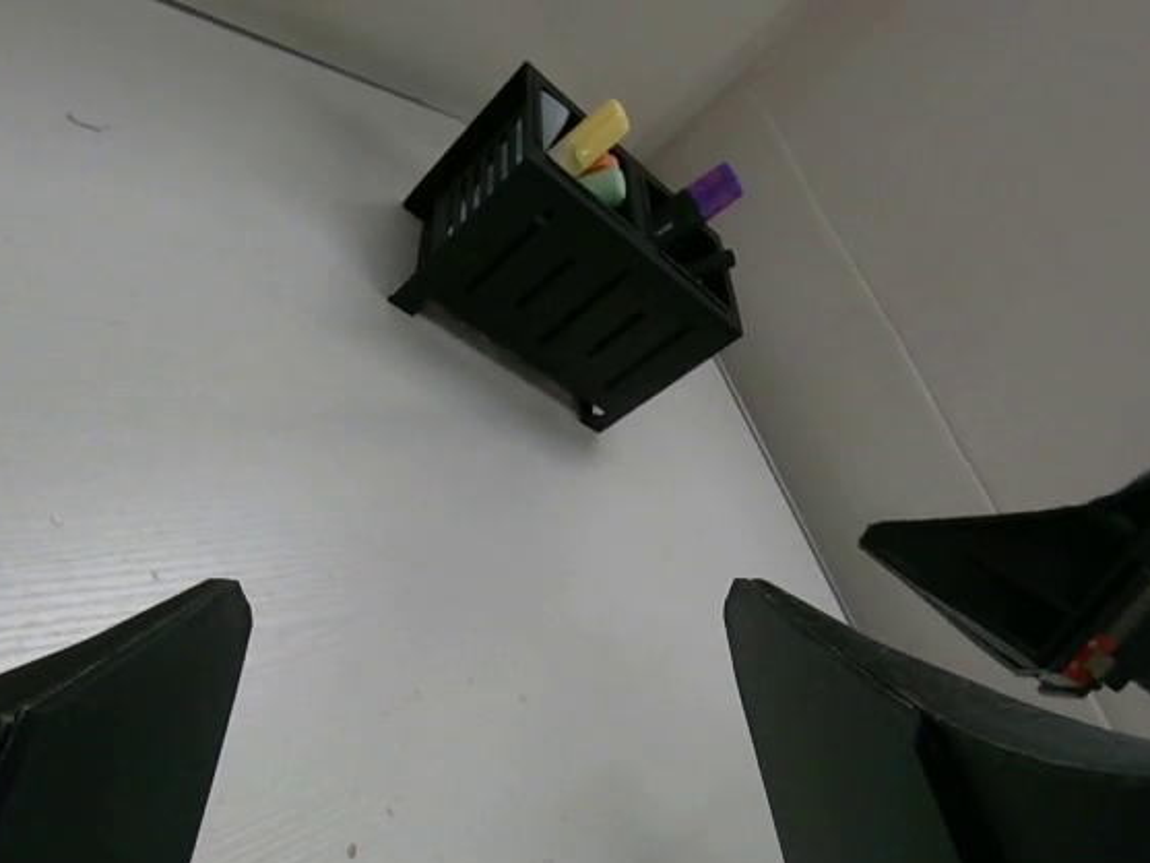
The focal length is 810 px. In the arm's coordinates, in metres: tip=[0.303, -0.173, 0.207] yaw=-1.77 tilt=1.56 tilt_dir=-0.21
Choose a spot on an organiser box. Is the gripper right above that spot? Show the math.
Organiser box: at (572, 308)
Spot straight below the gripper: (117, 834)
Error right in the image ~ 0.157 m
Error up in the image ~ 0.325 m
Image right, in the arm's axes = (cos(yaw), sin(yaw)) = (cos(-1.77), sin(-1.77)) = (-0.198, -0.980)
Image up, in the arm's axes = (-sin(yaw), cos(yaw)) = (0.980, -0.198)
Move = error right * image right + error up * image up = 0.157 * (-0.198, -0.980) + 0.325 * (0.980, -0.198) = (0.287, -0.218) m
New position = tip + move = (0.303, -0.173) + (0.287, -0.218) = (0.590, -0.391) m
Distance to move = sqrt(0.287**2 + (-0.218)**2) = 0.360 m
Lined up (within 0.02 m)? 0.360 >= 0.02, so no
